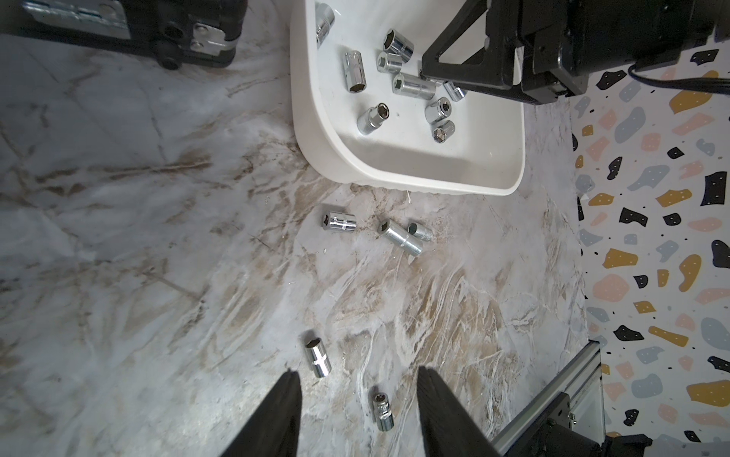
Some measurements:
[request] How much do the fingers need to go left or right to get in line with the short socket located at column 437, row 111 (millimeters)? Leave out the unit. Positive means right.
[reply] 79
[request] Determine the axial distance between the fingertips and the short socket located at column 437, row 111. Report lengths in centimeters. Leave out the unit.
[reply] 23.0
